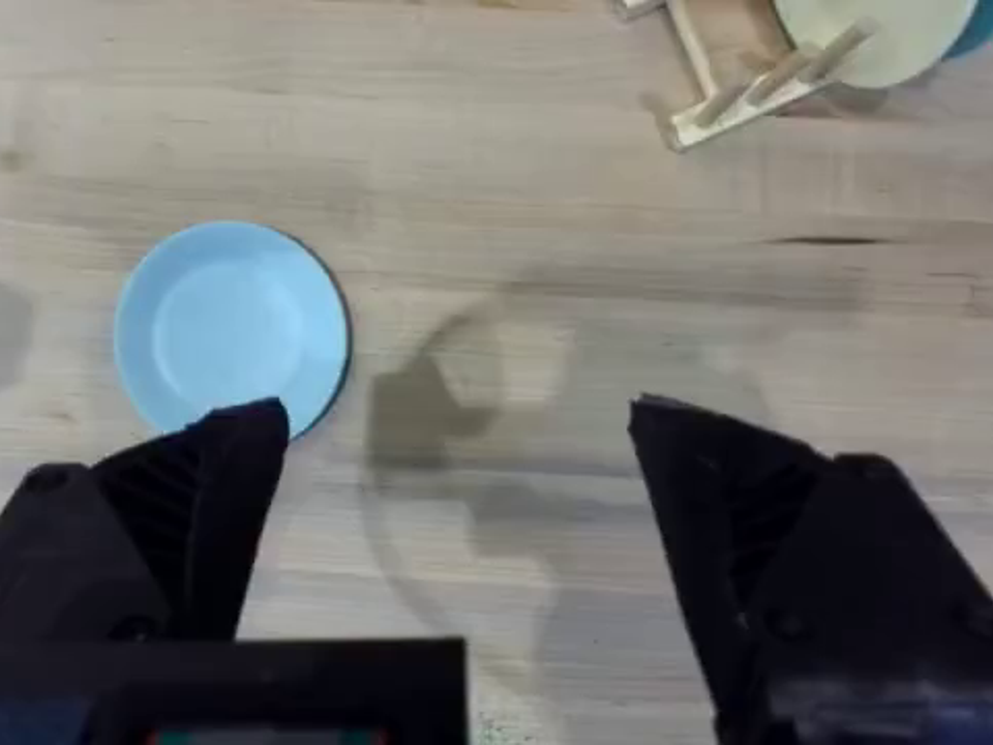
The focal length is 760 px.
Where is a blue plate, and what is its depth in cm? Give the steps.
Position in the image: (232, 330)
Edges: (115, 323), (350, 334)
Size in pixels = √((350 - 115)² + (334 - 323)²) = 235 px
True size ≈ 11.6 cm
Depth = focal length · true size / size in pixels = 760 · 11.6 / 235 = 37.5 cm
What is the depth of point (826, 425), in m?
0.369
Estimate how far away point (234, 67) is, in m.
0.371
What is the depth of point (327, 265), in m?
0.374
